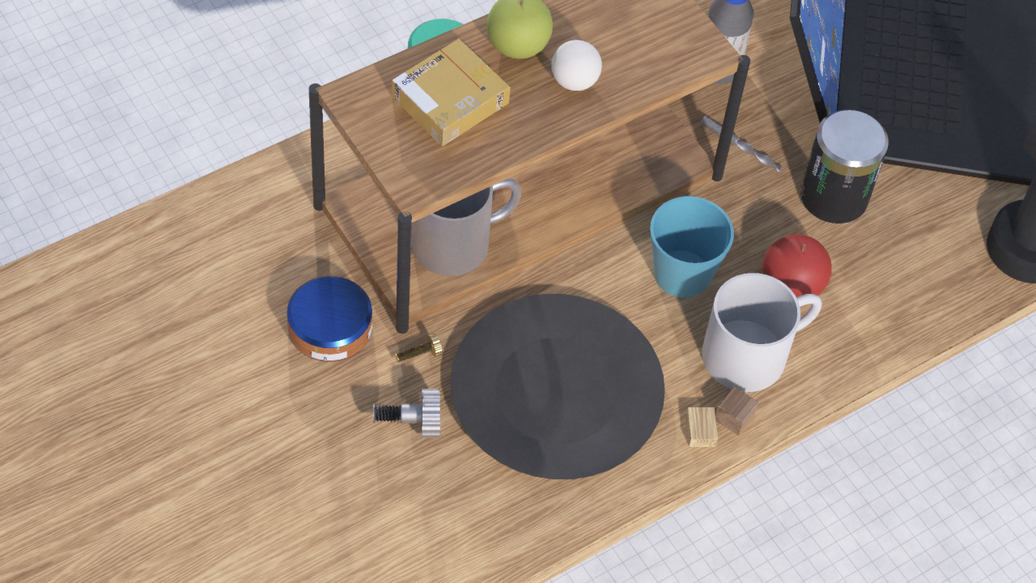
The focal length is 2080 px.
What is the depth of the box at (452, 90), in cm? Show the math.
Actual size: about 9.0 cm
Edges: (412, 116), (488, 67)
Size in pixels = sqrt((488 - 412)^2 + (116 - 67)^2) = 90 px
Depth = focal length * actual size / size in pixels = 2080 * 9.0 / 90 = 208.0 cm
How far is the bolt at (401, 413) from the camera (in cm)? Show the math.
Actual size: about 6.6 cm
Edges: (373, 413), (439, 413)
Size in pixels = 439 - 373 = 66 px
Depth = focal length * actual size / size in pixels = 2080 * 6.6 / 66 = 208.0 cm
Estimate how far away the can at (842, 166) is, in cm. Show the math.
Actual size: about 12.5 cm
Edges: (824, 221), (861, 111)
Size in pixels = sqrt((861 - 824)^2 + (221 - 111)^2) = 116 px
Depth = focal length * actual size / size in pixels = 2080 * 12.5 / 116 = 224.1 cm
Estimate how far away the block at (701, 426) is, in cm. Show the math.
Actual size: about 4.0 cm
Edges: (699, 407), (703, 446)
Size in pixels = sqrt((703 - 699)^2 + (446 - 407)^2) = 39 px
Depth = focal length * actual size / size in pixels = 2080 * 4.0 / 39 = 213.3 cm
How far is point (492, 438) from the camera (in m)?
2.03
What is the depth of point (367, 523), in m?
1.99
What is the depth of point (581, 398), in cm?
207.4
